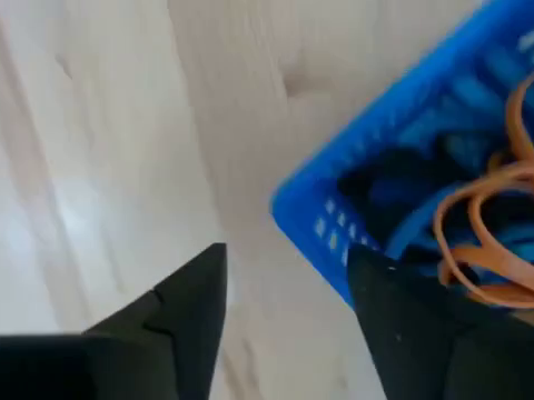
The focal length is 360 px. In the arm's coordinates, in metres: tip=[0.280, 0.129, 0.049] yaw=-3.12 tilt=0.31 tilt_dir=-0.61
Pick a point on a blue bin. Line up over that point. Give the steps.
Blue bin: at (522, 33)
Spot straight below the gripper: (314, 215)
Offset right in the image ~ 0.075 m
Offset up in the image ~ 0.074 m
Image right, in the arm's axes = (cos(yaw), sin(yaw)) = (cos(-3.12), sin(-3.12)) = (-1.000, -0.022)
Image up, in the arm's axes = (-sin(yaw), cos(yaw)) = (0.022, -1.000)
Move = offset right * image right + offset up * image up = 0.075 * (-1.000, -0.022) + 0.074 * (0.022, -1.000) = (-0.073, -0.076) m
Goal = tip + move = (0.280, 0.129) + (-0.073, -0.076) = (0.207, 0.053) m
Length of the move = sqrt((-0.073)**2 + (-0.076)**2) = 0.105 m
Already lined up (within 0.02 m)? 0.105 >= 0.02, so no
